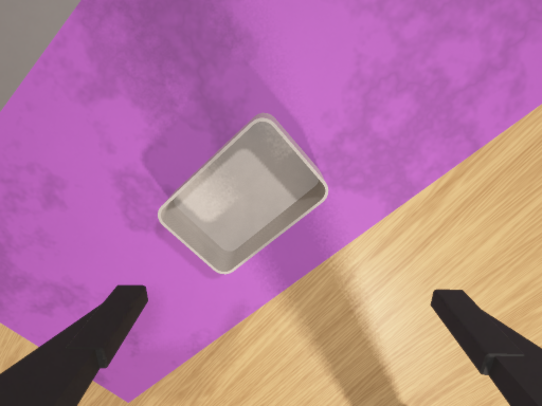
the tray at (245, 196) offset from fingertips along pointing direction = 192 millimetres.
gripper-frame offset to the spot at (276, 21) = Left by 5 millimetres, up by 123 millimetres and forward by 189 millimetres.
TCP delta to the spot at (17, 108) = Left by 238 millimetres, up by 56 millimetres and forward by 190 millimetres.
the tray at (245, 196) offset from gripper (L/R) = Left by 35 millimetres.
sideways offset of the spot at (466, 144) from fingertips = Right by 173 millimetres.
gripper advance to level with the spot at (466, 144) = 194 millimetres.
